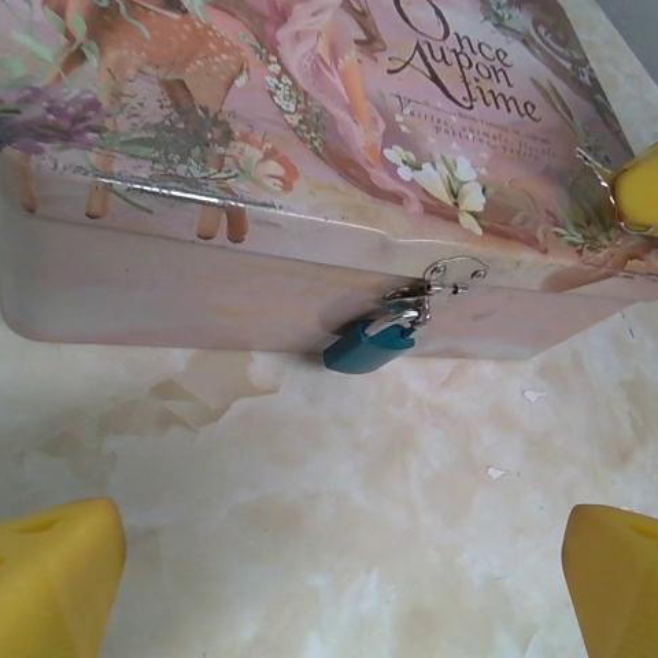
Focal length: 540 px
(1) Is the tool tip left of the pink tin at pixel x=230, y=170? (Y/N)
Solution: N
(2) In the end effector frame, what up/down move lines me up with the pink tin? Tell me briefly.
Solution: That's 0.051 m up, gripper frame.
(3) How much distance separates the camera from the pink tin? Tell me briefly.
Solution: It's about 0.125 m away.
